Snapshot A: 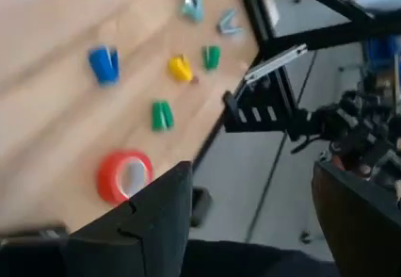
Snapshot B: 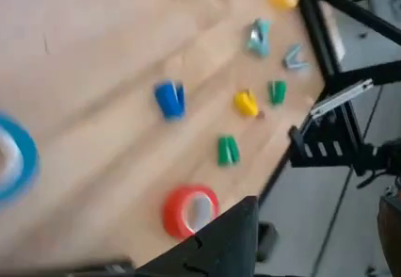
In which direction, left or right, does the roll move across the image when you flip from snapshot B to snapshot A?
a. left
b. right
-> a
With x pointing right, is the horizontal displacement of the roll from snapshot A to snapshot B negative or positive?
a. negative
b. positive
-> b
